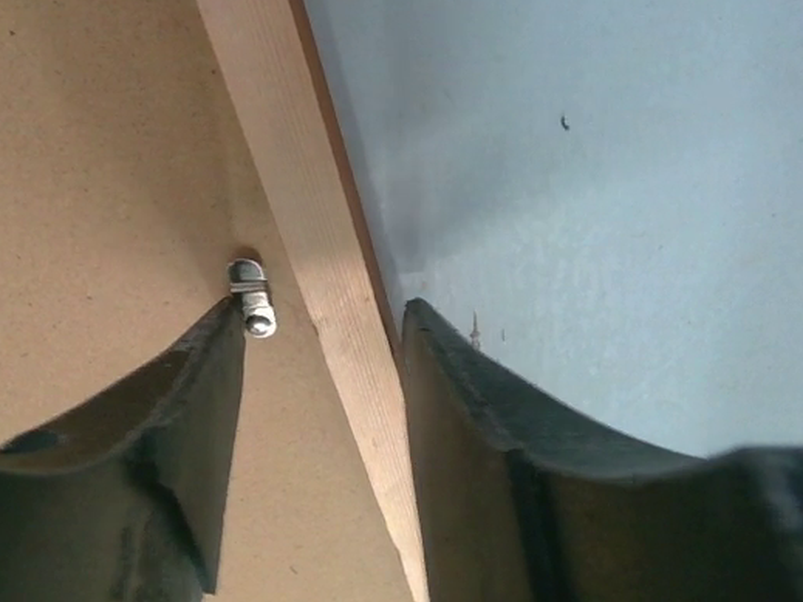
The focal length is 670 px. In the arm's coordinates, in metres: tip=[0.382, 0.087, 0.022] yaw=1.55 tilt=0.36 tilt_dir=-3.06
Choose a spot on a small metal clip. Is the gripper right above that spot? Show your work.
Small metal clip: at (248, 279)
Where the gripper would land: (322, 303)
Offset right in the image: about -0.017 m
Offset up in the image: about 0.004 m
Image right, in the arm's axes = (cos(yaw), sin(yaw)) = (cos(1.55), sin(1.55)) = (0.021, 1.000)
Image up, in the arm's axes = (-sin(yaw), cos(yaw)) = (-1.000, 0.021)
Move = offset right * image right + offset up * image up = -0.017 * (0.021, 1.000) + 0.004 * (-1.000, 0.021) = (-0.004, -0.017) m
Target = tip + move = (0.382, 0.087) + (-0.004, -0.017) = (0.378, 0.070) m
Length of the move = sqrt((-0.004)^2 + (-0.017)^2) = 0.017 m
Lined up (within 0.02 m)? 0.017 < 0.02, so yes
